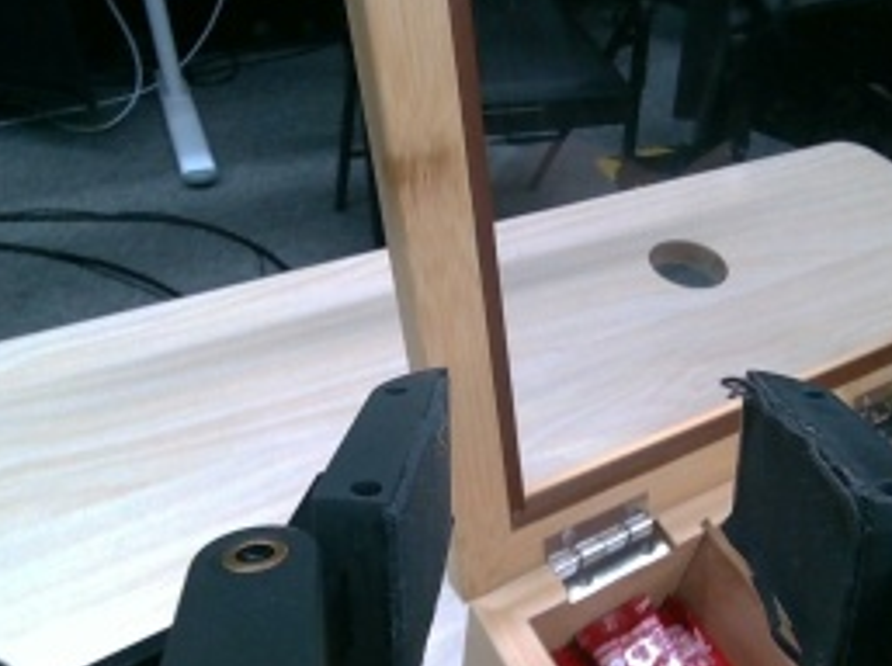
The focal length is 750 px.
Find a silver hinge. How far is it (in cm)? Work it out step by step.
Pixel: (609, 542)
Endpoints: (590, 520), (621, 579)
Size in the image = sqrt((621 - 590)^2 + (579 - 520)^2) = 67 px
True size: about 2.0 cm
Distance from the camera = focal length * true size / size in the image = 750 * 2.0 / 67 = 22.4 cm
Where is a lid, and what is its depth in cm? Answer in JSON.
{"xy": [543, 317], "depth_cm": 20.5}
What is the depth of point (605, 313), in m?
0.217
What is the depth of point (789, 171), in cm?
24.3
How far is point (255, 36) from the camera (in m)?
2.076
